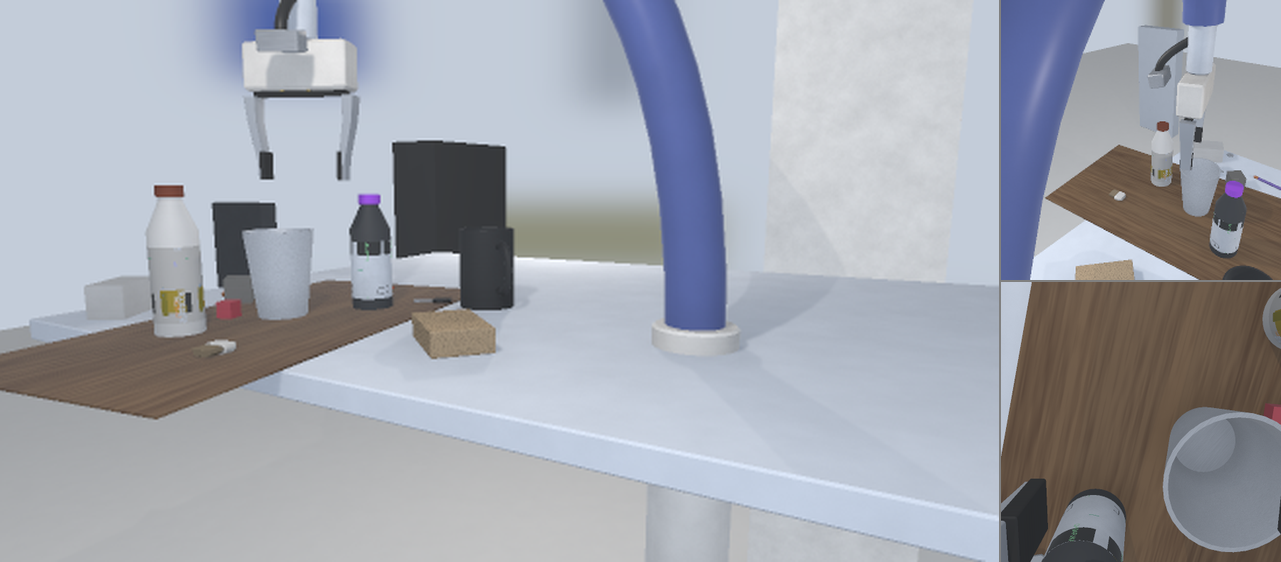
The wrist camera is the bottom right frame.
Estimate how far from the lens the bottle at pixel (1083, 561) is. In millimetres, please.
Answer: 219 mm.
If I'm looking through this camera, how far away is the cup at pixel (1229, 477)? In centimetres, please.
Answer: 30 cm.
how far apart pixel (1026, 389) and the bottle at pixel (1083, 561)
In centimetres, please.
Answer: 16 cm.
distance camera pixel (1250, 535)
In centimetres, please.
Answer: 23 cm.
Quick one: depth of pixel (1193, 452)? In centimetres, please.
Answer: 32 cm.
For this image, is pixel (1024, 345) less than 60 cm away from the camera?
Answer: Yep.
